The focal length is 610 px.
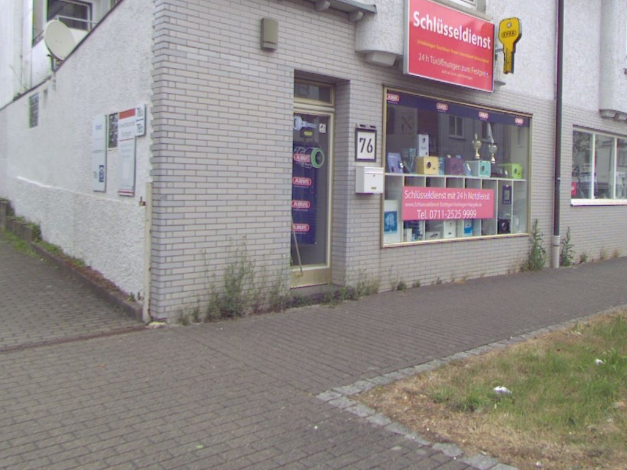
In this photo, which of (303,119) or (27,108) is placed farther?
(27,108)

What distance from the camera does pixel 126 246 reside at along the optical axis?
262 inches

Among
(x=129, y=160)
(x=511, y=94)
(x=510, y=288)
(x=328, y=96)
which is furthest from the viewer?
(x=511, y=94)

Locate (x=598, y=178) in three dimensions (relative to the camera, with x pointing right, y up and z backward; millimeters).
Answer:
(6349, 1208, -13223)

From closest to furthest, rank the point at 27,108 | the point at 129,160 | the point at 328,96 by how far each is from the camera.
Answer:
the point at 129,160 < the point at 328,96 < the point at 27,108

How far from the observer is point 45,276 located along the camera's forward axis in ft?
26.6

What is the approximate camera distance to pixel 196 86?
592 centimetres

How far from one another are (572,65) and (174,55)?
8.45 m

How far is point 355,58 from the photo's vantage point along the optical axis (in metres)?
7.35

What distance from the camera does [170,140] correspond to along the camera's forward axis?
580 cm

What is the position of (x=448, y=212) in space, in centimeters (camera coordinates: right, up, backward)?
(200, 32, -889)

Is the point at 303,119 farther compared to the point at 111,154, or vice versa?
the point at 303,119

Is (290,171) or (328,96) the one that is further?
(328,96)

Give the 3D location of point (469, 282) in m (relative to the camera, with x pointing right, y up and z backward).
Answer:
(2.27, -0.66, -8.78)

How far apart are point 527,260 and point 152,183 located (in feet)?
22.8

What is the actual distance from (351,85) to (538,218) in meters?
4.98

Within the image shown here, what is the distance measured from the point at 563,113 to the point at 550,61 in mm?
991

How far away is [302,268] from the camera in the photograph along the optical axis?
736 centimetres

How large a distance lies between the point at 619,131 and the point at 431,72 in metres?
7.30

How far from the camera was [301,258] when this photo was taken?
8.24 meters

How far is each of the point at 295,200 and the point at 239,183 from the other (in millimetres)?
1128

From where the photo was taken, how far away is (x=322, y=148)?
7.86 meters

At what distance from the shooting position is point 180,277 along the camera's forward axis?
5977 mm
